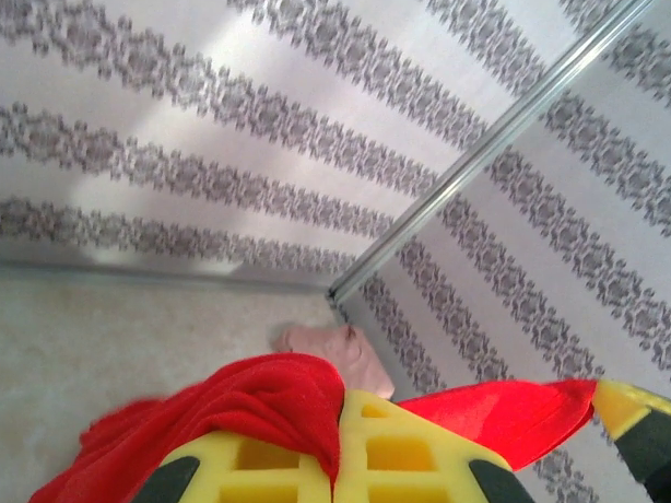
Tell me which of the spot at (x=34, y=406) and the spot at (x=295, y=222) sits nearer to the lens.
The spot at (x=34, y=406)
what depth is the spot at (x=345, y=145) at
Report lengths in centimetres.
About 71.6cm
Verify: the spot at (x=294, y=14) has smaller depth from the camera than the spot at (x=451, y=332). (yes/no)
Yes
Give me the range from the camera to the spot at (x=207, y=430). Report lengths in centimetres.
About 7.2cm
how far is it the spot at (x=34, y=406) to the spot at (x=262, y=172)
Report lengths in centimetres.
About 42.9cm
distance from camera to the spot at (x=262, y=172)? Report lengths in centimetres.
About 68.0cm
